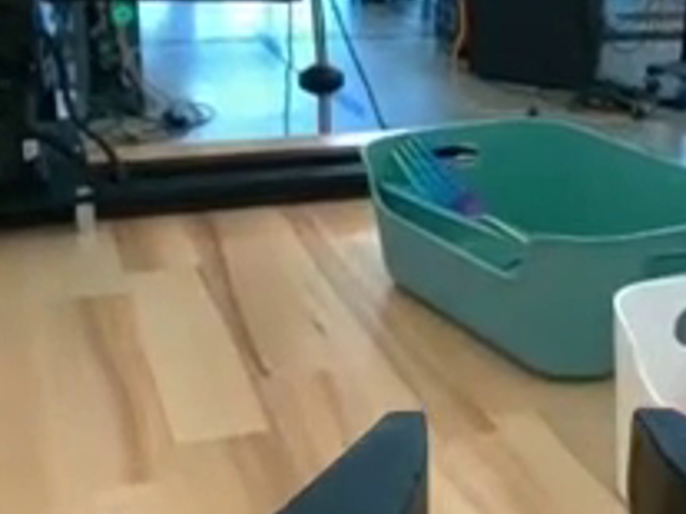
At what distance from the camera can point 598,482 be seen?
0.437 m

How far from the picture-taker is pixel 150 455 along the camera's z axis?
458mm

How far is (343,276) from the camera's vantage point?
64.7 centimetres

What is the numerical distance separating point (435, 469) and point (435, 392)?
68 mm

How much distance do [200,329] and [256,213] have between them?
19.7cm

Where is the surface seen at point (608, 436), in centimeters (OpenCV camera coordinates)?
(11.9, 8.0, 47.2)

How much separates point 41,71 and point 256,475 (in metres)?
0.362

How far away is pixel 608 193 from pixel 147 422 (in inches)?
11.84

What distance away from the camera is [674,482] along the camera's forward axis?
3.48 inches

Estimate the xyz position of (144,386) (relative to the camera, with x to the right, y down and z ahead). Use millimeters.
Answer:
(-92, 61, 519)

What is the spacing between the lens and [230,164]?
2.659 feet

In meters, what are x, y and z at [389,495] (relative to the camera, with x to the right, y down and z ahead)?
(0.004, 0.018, 0.083)

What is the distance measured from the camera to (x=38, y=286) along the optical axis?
63.4cm

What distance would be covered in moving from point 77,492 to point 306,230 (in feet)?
1.049

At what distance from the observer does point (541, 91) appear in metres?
4.625

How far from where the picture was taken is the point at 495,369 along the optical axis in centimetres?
53.2

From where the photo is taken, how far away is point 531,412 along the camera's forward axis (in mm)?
492
